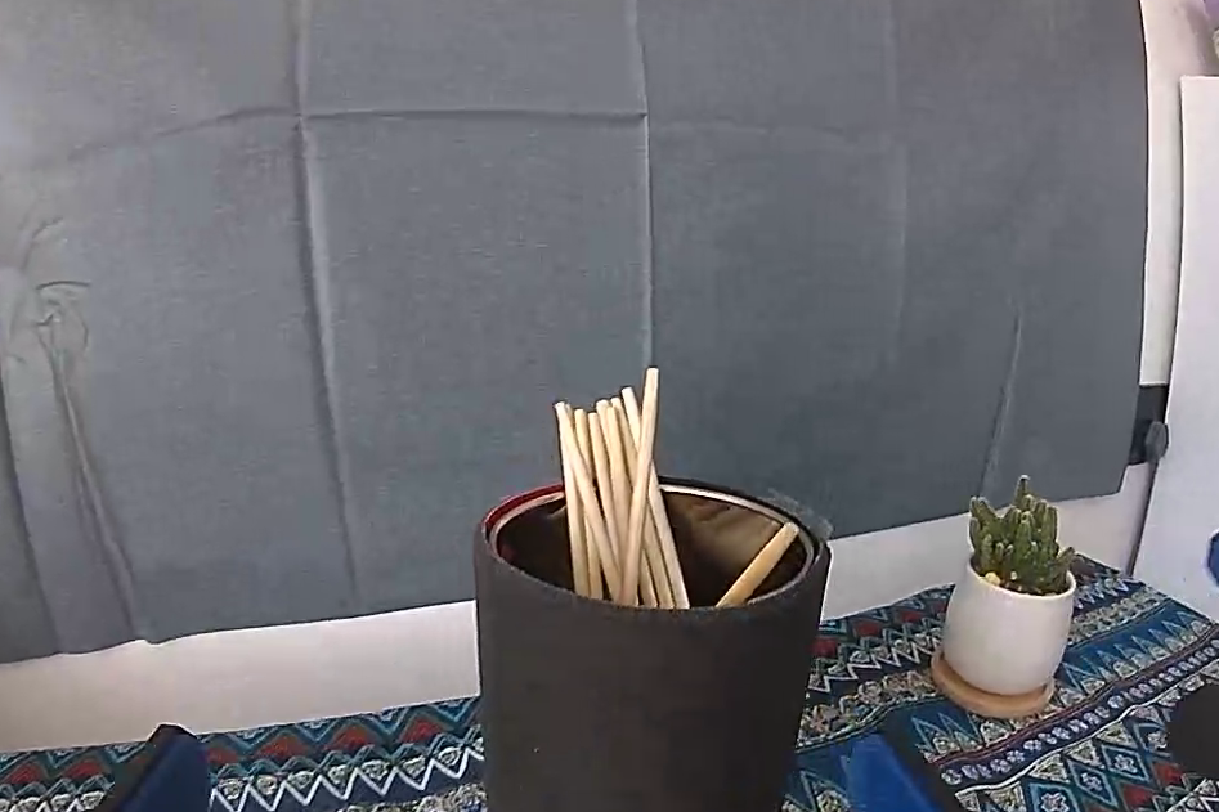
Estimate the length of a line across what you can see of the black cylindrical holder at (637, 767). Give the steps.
Physical size ~ 9.6 cm
Edges: (482, 732), (797, 732)
Size in pixels = 797 - 482 = 315 px
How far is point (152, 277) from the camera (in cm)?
39.8
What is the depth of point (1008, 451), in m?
0.621
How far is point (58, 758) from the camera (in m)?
0.362
